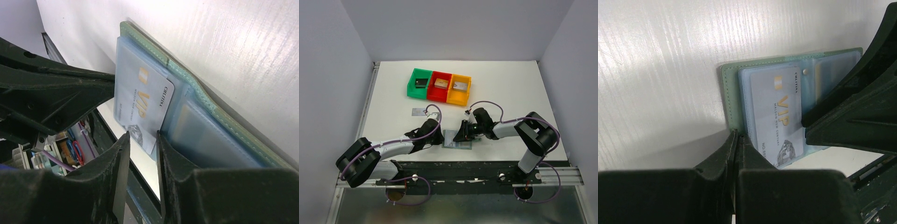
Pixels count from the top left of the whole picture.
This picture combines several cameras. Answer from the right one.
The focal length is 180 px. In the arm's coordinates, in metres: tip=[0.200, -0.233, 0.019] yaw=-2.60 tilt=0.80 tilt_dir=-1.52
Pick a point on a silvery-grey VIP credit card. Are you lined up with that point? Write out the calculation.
Silvery-grey VIP credit card: pixel (777, 116)
Where the gripper would land if it went straight down: (737, 135)
Gap right in the image: about 0.033 m
Gap up in the image: about 0.015 m
Image right, in the arm's axes = (cos(yaw), sin(yaw)) = (cos(-2.60), sin(-2.60)) = (-0.857, -0.516)
Image up, in the arm's axes = (-sin(yaw), cos(yaw)) = (0.516, -0.857)
Move = gap right * image right + gap up * image up = 0.033 * (-0.857, -0.516) + 0.015 * (0.516, -0.857) = (-0.021, -0.030) m
Goal = tip + move = (0.200, -0.233) + (-0.021, -0.030) = (0.179, -0.263) m
Length of the move = sqrt((-0.021)^2 + (-0.030)^2) = 0.037 m
Lined up (within 0.02 m)? 0.037 >= 0.02, so no
